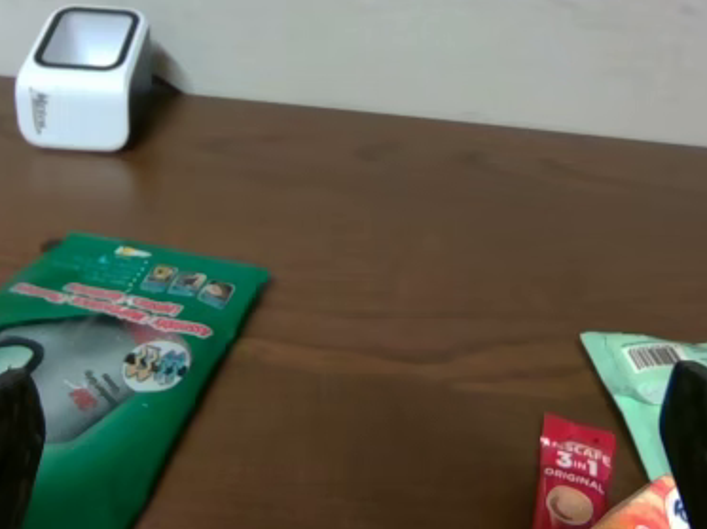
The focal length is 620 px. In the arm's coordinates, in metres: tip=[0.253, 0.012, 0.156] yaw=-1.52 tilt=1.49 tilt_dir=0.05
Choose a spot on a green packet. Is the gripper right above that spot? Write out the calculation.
Green packet: at (116, 315)
Going straight down, the gripper lands: below the picture
Offset right in the picture ≈ -0.112 m
Offset up in the picture ≈ 0.184 m
Picture right, in the arm's axes = (cos(yaw), sin(yaw)) = (cos(-1.52), sin(-1.52)) = (0.051, -0.999)
Picture up, in the arm's axes = (-sin(yaw), cos(yaw)) = (0.999, 0.051)
Move = offset right × picture right + offset up × picture up = -0.112 × (0.051, -0.999) + 0.184 × (0.999, 0.051) = (0.178, 0.121) m
Goal = tip + move = (0.253, 0.012) + (0.178, 0.121) = (0.431, 0.133) m
Distance to move = √(0.178² + 0.121²) = 0.215 m
Lined up (within 0.02 m)? 0.215 ≥ 0.02, so no
